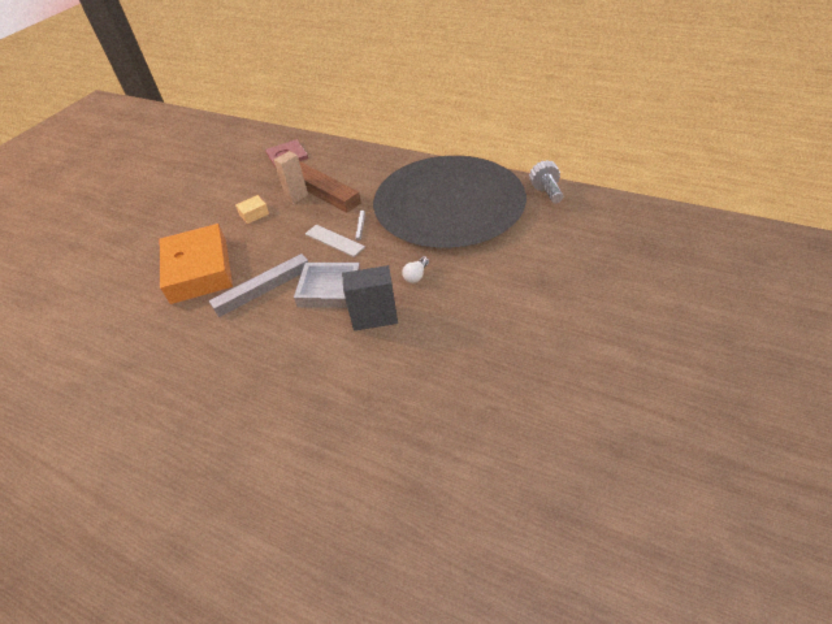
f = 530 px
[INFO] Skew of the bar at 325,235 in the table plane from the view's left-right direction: 36 degrees
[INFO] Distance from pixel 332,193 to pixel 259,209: 12.5 cm
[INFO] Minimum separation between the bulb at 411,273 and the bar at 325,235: 9.3 cm
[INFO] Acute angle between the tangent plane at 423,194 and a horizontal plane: 0 degrees
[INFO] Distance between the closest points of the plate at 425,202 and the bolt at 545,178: 1.3 cm
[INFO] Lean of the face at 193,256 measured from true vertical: 90 degrees
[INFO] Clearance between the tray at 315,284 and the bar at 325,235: 3.3 cm
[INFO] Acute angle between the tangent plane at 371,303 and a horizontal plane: 90 degrees
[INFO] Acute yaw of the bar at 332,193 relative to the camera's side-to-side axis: 42 degrees
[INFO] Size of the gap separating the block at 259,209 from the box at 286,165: 4.1 cm
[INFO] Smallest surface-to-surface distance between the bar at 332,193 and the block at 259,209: 7.5 cm
